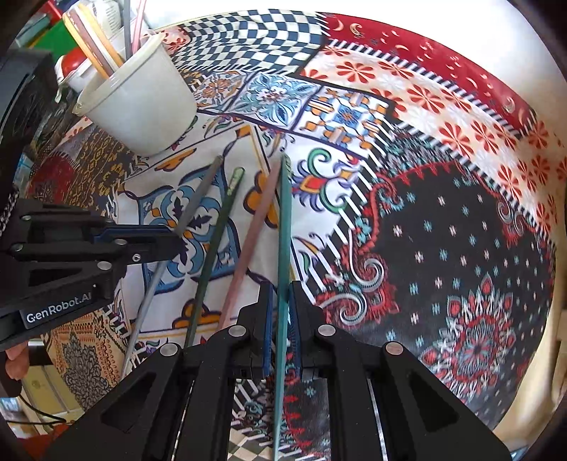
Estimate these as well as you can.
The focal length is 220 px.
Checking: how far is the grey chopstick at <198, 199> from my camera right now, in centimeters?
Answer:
roughly 15.5 cm
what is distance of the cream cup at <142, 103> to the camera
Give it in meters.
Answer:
roughly 0.121 m
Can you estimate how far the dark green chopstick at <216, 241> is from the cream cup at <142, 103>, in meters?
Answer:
roughly 0.123 m
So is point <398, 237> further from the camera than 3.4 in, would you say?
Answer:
yes
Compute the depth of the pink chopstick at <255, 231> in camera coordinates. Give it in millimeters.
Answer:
roughly 140 mm
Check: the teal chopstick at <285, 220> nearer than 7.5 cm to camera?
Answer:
no
